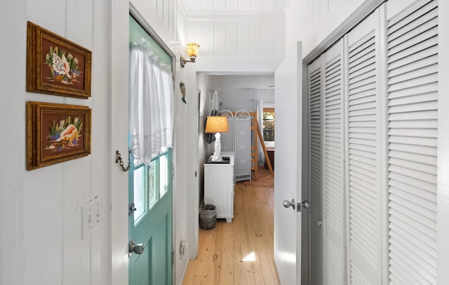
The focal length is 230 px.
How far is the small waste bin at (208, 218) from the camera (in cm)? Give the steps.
Edges: (208, 204), (208, 229)
True size ≈ 33.7 cm
Apparent size = 229 - 204 = 25 px
Depth = focal length · true size / apparent size = 230 · 33.7 / 25 = 310.0 cm
